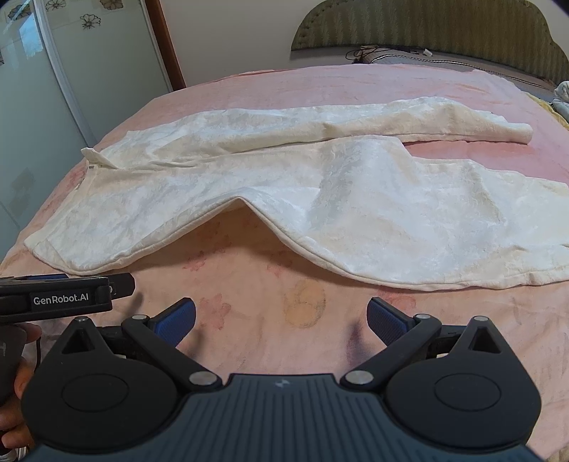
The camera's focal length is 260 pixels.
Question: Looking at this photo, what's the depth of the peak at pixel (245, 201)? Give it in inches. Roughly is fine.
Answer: 7 in

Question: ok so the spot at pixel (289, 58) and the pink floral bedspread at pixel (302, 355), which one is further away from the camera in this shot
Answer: the spot at pixel (289, 58)

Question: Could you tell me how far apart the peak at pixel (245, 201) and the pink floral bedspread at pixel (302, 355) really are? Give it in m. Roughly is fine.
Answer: 0.12 m

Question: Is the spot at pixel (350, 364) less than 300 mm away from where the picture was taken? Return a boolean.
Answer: true

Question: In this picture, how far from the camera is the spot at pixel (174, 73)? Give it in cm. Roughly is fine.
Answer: 141 cm

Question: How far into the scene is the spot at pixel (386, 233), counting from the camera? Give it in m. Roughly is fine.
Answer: 0.22 m

